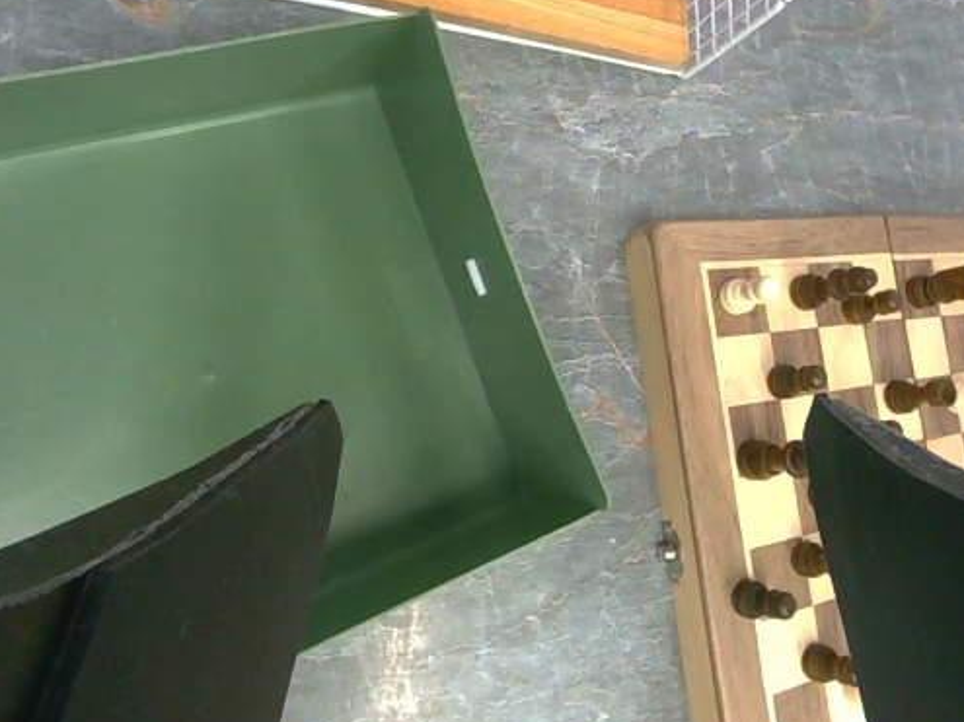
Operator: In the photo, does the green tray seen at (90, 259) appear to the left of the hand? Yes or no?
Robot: Yes.
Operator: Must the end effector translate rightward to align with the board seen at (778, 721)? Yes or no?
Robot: Yes.
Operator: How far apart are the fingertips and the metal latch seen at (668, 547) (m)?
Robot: 0.235 m.
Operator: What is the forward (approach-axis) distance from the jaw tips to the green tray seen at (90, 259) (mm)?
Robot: 114 mm.
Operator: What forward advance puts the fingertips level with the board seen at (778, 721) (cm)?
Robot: 1.2 cm.
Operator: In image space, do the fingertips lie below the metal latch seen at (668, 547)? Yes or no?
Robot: No.
